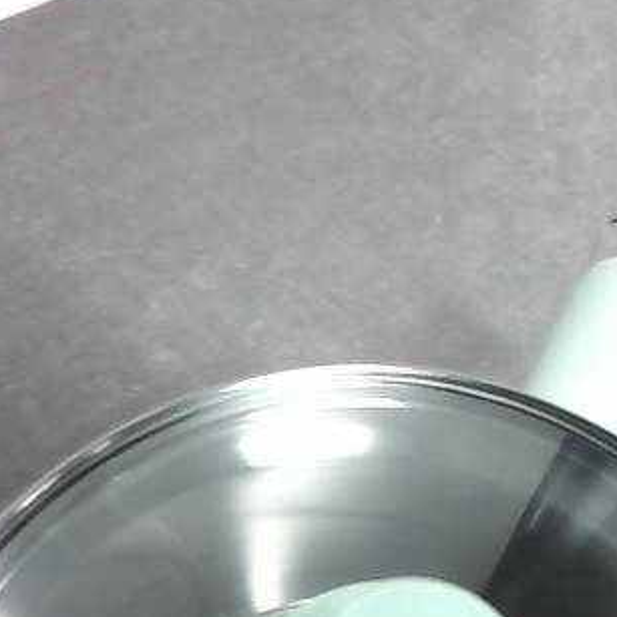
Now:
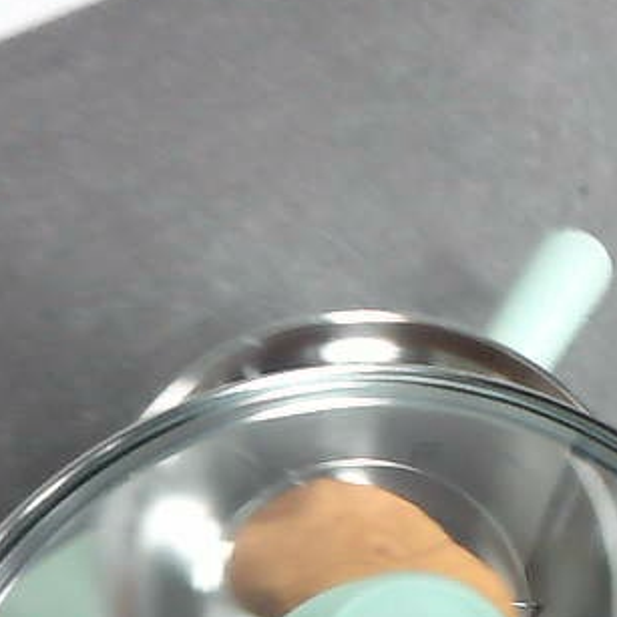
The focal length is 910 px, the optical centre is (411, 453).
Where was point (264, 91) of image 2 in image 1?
[213, 115]
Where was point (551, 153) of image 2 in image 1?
[571, 176]
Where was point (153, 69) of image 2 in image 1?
[74, 93]
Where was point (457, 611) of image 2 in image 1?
moved
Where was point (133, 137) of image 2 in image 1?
[46, 175]
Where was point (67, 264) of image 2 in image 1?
out of view
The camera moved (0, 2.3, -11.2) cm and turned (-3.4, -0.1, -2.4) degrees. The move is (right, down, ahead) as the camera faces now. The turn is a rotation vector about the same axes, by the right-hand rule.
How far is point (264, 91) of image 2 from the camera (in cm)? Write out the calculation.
Match in image 1: (213, 115)
Lens distortion: small
With the camera's turn undone = (213, 115) rotated by (3.4, 0.1, 2.4) degrees = (226, 44)
Disparity in y = 44 − 91 = -47 px
Pixels from centre = 44 − 453 = -409 px
Depth = (focal length × move down − pixels from centre × move ahead) ÷ disparity = (910 × 2.3 − (-409) × (-11.2)) ÷ (-47) = (2093 − 4580.8) ÷ (-47) = -2487.8 ÷ (-47) = 52.9 cm
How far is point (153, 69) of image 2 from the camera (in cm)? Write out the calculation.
Match in image 1: (74, 93)
Lens distortion: small
With the camera's turn undone = (74, 93) rotated by (3.4, 0.1, 2.4) degrees = (84, 15)
Disparity in x = 84 − 153 = -69 px
Pixels from centre = 84 − 411 = -327 px
Depth = (focal length × move right − pixels from centre × move ahead) ÷ disparity = (910 × 0 − (-327) × (-11.2)) ÷ (-69) = (0 − 3662.4) ÷ (-69) = -3662.4 ÷ (-69) = 53.1 cm
